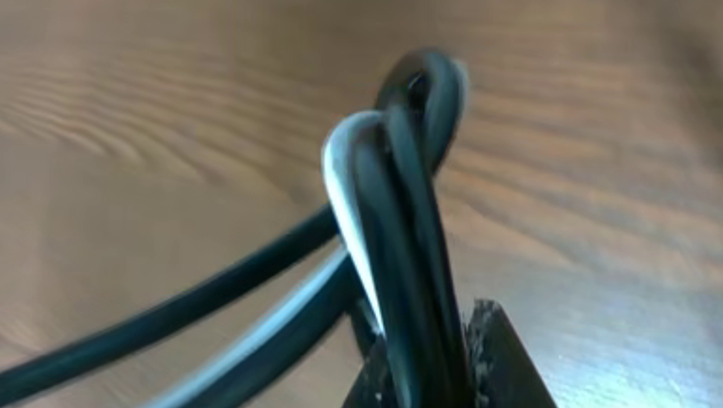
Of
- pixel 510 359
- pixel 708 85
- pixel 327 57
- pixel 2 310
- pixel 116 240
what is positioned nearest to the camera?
pixel 510 359

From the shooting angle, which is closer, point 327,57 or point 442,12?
point 442,12

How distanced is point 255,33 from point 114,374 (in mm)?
284

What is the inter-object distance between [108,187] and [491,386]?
49.1 cm

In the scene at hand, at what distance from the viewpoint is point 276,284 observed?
0.386 metres

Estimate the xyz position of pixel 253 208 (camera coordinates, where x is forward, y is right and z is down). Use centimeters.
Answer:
(39.7, -6.6, 0.2)

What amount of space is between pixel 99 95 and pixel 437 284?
0.512 metres

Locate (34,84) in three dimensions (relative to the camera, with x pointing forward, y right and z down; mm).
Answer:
(612, -309, -116)

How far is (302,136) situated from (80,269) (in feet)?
0.898

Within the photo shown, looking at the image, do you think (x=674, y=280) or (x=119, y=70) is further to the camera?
(x=119, y=70)

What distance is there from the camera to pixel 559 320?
0.263m

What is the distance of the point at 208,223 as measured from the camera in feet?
1.402

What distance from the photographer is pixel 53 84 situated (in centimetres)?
58.8

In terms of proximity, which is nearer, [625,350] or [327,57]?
[625,350]

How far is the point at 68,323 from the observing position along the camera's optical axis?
548 millimetres

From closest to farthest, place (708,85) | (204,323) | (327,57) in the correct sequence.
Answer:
(708,85) < (327,57) < (204,323)

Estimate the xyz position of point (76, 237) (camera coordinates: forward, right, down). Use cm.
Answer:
(54.5, -23.6, 2.6)

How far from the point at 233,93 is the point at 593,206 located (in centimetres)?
25.5

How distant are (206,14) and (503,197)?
269 mm

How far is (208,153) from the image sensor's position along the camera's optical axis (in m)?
0.430

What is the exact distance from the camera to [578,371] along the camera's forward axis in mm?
257

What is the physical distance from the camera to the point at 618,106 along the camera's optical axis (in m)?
0.246

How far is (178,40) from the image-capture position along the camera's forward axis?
0.459m
